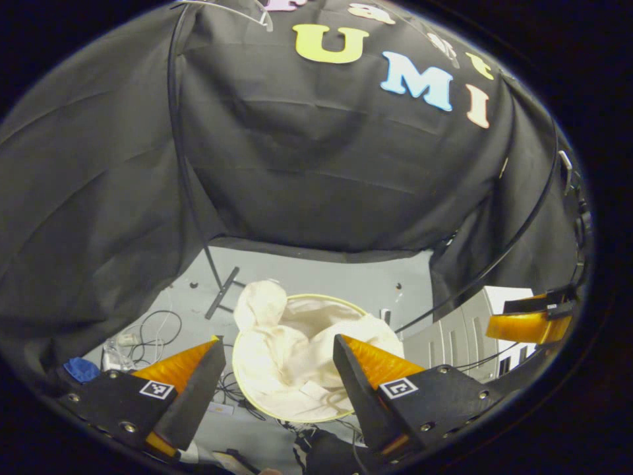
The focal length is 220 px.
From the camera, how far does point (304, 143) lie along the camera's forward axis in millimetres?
844

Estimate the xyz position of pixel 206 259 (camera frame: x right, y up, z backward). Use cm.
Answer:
(-66.4, -15.4, -114.9)

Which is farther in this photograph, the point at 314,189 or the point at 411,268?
the point at 411,268

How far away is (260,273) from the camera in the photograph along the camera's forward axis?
1150 mm

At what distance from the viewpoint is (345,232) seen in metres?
1.242

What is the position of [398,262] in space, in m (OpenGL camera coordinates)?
(0.598, -0.201, -1.428)

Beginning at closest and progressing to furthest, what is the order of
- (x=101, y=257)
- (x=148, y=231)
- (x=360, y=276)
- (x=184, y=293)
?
(x=101, y=257), (x=148, y=231), (x=184, y=293), (x=360, y=276)

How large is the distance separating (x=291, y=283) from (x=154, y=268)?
773 mm

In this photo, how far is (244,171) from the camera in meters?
0.913

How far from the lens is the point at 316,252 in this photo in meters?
1.323

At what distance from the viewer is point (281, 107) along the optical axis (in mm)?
713

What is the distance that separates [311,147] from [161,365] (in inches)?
37.60

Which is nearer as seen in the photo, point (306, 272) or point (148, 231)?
point (148, 231)

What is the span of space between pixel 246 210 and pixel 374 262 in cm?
90.3

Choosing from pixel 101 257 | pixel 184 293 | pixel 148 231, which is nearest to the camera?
pixel 101 257

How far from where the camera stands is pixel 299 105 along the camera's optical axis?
713 millimetres

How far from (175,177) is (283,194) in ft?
1.812

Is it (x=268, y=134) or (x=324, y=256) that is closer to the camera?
(x=268, y=134)

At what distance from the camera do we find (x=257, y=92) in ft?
2.116

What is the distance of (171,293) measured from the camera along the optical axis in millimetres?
962

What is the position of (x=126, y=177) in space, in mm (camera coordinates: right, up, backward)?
(-739, 289, -551)

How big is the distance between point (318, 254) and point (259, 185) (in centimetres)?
60.3

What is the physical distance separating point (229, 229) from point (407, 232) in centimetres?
112.4
